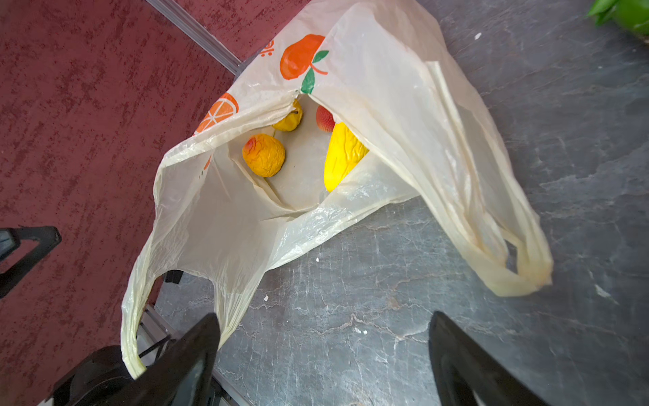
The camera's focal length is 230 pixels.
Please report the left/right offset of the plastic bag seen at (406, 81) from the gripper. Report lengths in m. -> Right by 0.050 metres
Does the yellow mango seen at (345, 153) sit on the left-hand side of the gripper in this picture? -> No
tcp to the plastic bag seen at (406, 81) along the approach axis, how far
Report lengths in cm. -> 8.7 centimetres
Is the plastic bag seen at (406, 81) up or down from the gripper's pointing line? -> Up
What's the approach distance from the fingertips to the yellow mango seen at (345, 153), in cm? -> 19.6 centimetres
